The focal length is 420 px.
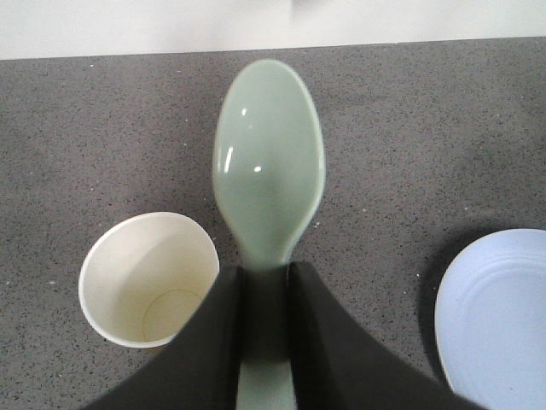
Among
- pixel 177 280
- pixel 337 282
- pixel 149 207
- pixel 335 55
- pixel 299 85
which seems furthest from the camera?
pixel 335 55

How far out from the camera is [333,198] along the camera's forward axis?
45.7 cm

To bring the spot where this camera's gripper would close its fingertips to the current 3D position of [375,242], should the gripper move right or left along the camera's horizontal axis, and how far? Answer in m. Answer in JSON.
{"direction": "right", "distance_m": 0.114}

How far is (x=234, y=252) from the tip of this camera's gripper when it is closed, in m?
0.305

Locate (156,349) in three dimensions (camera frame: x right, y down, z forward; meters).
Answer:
(-0.074, 0.112, 0.294)

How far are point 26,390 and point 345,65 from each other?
500mm

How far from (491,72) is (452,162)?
17.1cm

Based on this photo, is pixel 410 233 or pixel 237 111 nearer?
pixel 237 111

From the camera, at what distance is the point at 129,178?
18.42 inches

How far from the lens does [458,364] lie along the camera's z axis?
344mm

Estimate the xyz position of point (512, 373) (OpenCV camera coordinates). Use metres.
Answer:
(0.205, 0.152, 0.350)

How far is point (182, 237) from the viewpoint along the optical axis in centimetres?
31.1

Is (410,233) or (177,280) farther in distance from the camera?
(410,233)

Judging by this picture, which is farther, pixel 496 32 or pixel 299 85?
pixel 496 32

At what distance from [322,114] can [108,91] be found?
0.270 m

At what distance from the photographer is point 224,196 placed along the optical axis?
0.139 metres

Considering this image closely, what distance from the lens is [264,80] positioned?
0.459ft

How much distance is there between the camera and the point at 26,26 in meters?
0.494

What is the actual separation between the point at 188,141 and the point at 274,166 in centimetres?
37.0

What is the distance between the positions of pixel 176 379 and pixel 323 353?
0.026m

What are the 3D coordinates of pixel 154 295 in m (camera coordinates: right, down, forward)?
(-0.095, 0.093, 0.367)

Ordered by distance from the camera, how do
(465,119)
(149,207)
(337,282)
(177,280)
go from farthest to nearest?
1. (465,119)
2. (149,207)
3. (337,282)
4. (177,280)

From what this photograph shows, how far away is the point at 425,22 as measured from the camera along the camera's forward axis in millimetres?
575

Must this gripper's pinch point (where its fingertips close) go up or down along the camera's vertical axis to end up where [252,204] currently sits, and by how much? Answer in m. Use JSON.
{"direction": "up", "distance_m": 0.025}

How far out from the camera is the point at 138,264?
0.328 m

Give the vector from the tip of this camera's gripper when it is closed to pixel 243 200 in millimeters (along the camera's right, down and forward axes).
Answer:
(-7, -26, 18)

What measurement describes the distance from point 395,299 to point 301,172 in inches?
12.23
